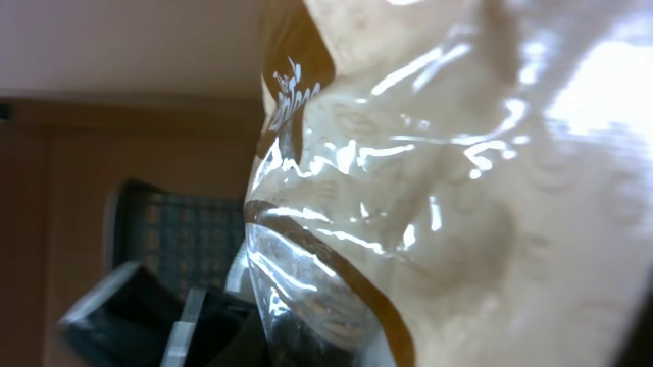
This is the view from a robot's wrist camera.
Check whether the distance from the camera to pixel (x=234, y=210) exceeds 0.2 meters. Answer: Yes.
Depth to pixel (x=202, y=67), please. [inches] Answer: 31.0 inches.
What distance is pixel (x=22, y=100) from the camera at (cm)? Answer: 85.9 centimeters.
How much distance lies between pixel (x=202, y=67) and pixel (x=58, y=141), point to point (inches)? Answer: 17.8 inches.
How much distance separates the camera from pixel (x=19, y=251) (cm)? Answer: 81.6 centimeters.
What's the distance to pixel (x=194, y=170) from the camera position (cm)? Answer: 93.6 centimeters.
